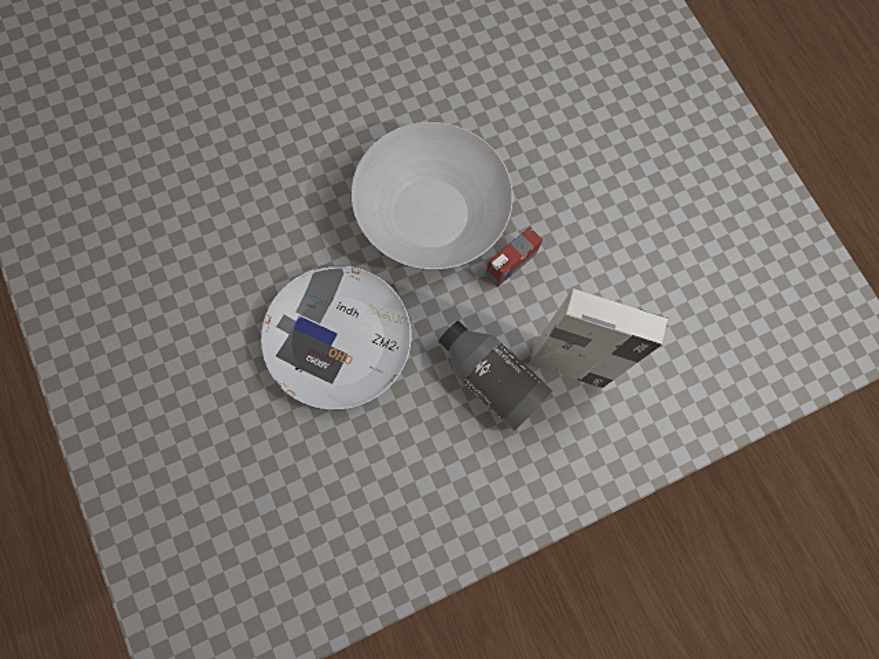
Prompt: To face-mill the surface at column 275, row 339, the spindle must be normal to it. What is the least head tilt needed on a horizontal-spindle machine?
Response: 58°.

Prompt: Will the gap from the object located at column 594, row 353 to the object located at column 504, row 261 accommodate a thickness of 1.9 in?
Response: Yep.

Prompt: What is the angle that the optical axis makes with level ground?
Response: 74°.

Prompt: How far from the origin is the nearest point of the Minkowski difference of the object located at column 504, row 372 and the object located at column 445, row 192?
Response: 2.1 in.

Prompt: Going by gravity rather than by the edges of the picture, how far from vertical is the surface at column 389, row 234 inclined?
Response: 48°.

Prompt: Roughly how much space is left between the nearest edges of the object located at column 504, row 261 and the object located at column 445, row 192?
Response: 0.4 in.

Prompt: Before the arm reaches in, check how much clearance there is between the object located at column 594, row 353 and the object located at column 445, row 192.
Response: 3.8 in.

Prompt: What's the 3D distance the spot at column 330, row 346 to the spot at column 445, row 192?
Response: 8.3 in.

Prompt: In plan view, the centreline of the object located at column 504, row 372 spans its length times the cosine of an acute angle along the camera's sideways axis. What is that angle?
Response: 44°.

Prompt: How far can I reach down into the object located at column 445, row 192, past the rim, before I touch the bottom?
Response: 1.8 in.

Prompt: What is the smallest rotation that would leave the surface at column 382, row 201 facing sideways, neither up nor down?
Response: 48°.

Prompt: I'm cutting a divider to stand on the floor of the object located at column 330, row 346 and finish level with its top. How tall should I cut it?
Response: 0.7 in.

